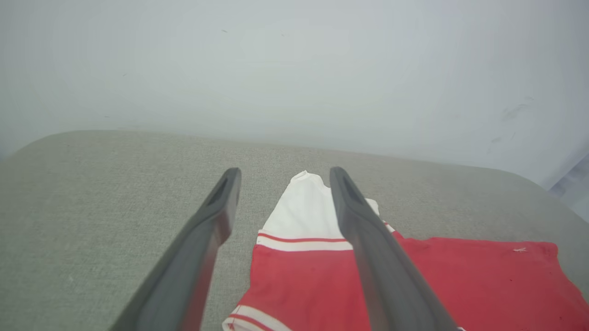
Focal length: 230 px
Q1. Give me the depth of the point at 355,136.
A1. about 639 millimeters

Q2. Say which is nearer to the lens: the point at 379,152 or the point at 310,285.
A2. the point at 310,285

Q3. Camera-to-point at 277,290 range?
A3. about 211 millimeters

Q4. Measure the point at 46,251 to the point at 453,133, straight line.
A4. about 883 millimeters

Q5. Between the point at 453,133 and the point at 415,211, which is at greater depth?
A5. the point at 453,133

